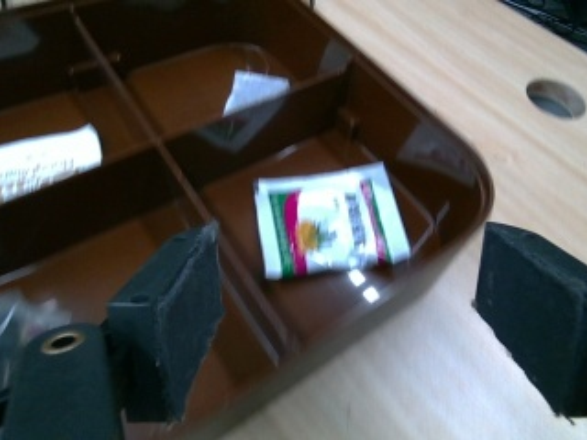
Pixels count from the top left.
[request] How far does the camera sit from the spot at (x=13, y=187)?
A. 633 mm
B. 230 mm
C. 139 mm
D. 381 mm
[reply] B. 230 mm
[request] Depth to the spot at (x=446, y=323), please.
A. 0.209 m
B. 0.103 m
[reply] A. 0.209 m
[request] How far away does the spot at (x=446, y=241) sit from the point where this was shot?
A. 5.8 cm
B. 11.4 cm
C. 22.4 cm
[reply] C. 22.4 cm
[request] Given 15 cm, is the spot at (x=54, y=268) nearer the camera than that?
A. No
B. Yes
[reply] A. No
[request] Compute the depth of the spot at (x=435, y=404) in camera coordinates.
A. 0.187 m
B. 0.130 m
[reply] A. 0.187 m
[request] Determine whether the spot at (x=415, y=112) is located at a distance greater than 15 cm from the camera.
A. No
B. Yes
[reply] B. Yes
